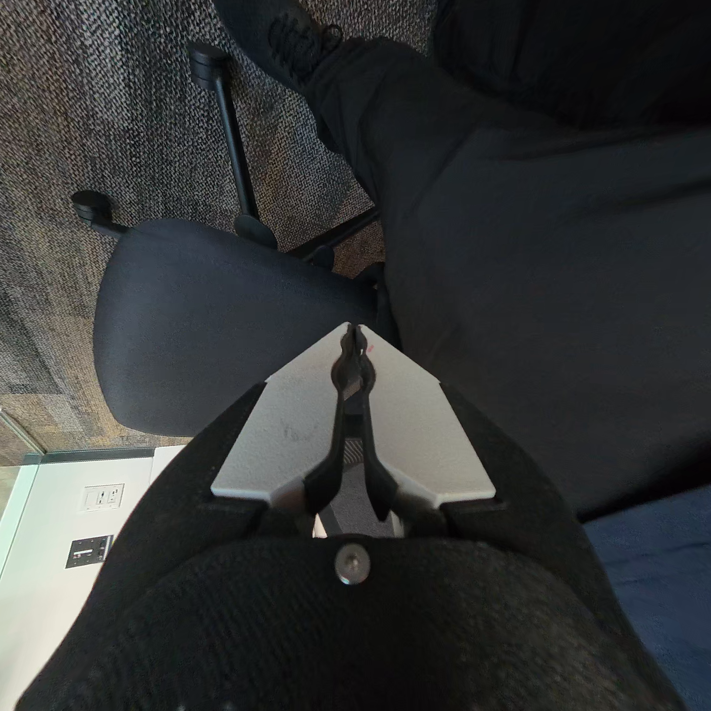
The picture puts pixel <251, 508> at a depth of 6.2 centimeters.
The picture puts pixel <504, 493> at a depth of 6.4 centimeters.
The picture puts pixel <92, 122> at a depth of 55.5 centimeters.
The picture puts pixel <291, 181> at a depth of 71.4 centimeters.
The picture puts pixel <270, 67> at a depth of 50.4 centimeters.
